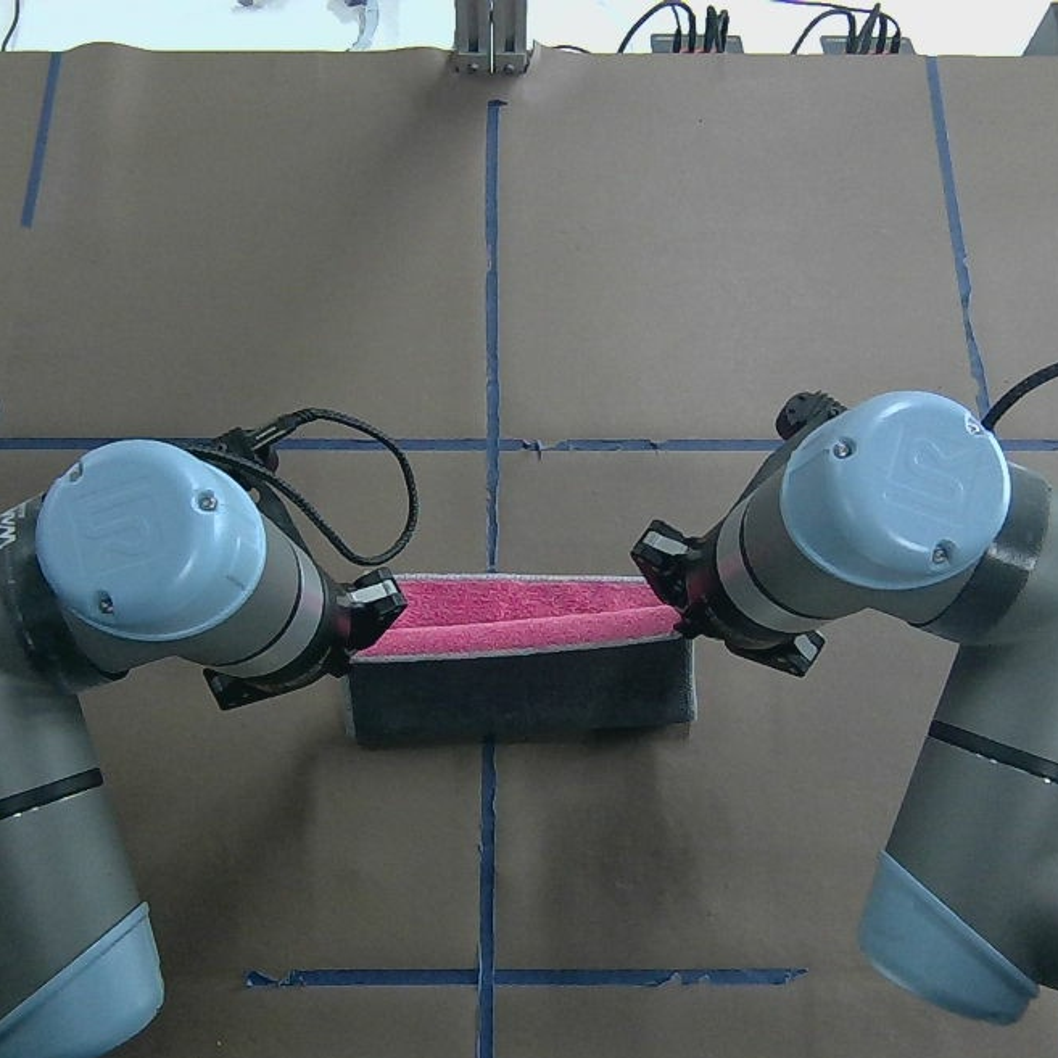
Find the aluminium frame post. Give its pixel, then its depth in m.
(488, 36), 0.992 m
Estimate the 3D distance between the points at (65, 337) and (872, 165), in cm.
70.9
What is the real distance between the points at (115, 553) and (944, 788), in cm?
34.5
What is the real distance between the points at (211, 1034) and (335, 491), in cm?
39.8
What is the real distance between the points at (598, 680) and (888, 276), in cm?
44.7
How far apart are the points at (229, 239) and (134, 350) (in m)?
0.132
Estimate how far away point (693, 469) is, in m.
0.893
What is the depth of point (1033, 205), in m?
0.982
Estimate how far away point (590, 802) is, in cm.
79.8
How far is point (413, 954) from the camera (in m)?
0.759
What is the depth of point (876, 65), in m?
1.039
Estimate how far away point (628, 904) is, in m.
0.770
